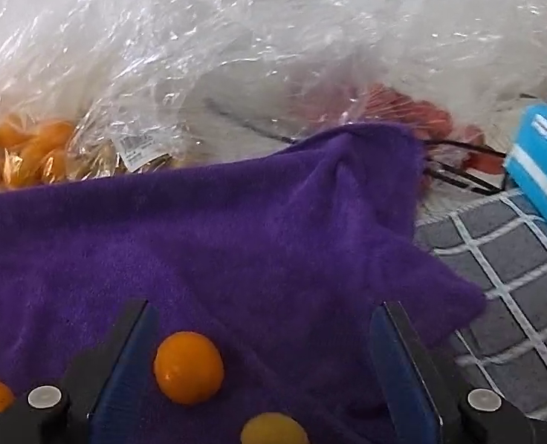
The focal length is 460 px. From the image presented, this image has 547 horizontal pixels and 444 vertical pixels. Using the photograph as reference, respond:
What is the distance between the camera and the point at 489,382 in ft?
0.63

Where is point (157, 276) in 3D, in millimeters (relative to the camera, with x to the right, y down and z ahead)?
(-66, 32, 255)

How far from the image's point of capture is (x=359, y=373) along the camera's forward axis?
0.675 ft

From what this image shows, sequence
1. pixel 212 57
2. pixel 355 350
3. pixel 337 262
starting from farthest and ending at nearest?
1. pixel 212 57
2. pixel 337 262
3. pixel 355 350

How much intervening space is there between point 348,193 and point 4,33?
0.30 metres

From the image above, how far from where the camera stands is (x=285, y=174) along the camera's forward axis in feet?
0.96

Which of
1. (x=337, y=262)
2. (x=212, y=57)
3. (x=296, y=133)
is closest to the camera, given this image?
(x=337, y=262)

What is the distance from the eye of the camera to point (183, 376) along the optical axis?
18.5 cm

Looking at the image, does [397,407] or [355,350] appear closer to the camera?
[397,407]

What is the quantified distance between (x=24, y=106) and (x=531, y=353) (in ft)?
1.31

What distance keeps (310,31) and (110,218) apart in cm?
17.5

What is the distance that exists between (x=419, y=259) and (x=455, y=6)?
27.3 cm

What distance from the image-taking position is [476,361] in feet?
0.67

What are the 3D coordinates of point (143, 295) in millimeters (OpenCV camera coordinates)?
(-72, 42, 247)

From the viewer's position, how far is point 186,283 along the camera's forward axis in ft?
0.83

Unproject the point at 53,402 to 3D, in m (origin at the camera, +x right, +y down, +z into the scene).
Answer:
(-0.039, 0.033, 0.071)

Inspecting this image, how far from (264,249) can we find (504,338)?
147 millimetres

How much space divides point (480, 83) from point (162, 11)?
274 millimetres

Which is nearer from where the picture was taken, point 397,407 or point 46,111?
point 397,407

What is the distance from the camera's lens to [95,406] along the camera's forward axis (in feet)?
0.24

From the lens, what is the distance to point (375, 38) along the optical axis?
26.2 centimetres

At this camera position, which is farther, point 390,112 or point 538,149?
point 390,112

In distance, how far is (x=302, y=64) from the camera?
0.933ft
